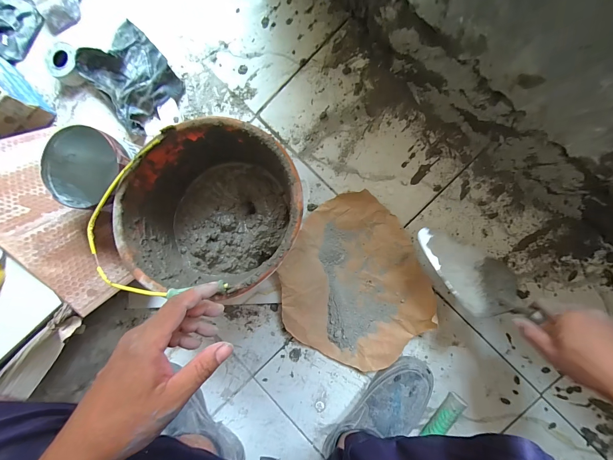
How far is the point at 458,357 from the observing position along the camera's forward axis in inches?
20.75

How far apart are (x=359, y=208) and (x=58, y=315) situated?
591 mm

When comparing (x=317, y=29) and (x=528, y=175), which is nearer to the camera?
(x=528, y=175)

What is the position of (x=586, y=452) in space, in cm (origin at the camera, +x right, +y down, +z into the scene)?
(52.3, 41.6, 49.7)

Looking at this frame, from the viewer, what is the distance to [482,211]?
1.745 feet

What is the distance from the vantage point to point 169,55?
61.3 cm

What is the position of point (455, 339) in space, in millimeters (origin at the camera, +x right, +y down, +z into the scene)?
(298, 218, 529)

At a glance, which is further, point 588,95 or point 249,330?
point 249,330

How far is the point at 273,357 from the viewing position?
1.868ft

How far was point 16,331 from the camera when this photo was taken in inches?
21.85

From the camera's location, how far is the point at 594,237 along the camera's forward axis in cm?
50.6

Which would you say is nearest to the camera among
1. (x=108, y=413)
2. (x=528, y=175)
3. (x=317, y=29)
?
(x=108, y=413)

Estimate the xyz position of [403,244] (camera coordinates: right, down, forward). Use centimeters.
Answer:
(19.7, 2.9, 53.7)

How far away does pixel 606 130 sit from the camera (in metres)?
0.352

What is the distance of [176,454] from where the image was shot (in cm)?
34.4

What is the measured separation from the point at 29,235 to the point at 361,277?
63.5 cm

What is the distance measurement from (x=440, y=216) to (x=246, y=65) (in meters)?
0.539

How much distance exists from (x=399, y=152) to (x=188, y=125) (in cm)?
40.4

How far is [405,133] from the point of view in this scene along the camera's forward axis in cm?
55.7

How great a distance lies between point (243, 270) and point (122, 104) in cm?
49.3

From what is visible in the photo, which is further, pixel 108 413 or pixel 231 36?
pixel 231 36

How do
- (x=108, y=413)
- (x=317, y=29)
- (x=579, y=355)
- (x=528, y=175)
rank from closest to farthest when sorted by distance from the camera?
(x=108, y=413), (x=579, y=355), (x=528, y=175), (x=317, y=29)

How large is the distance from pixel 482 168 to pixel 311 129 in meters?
0.361
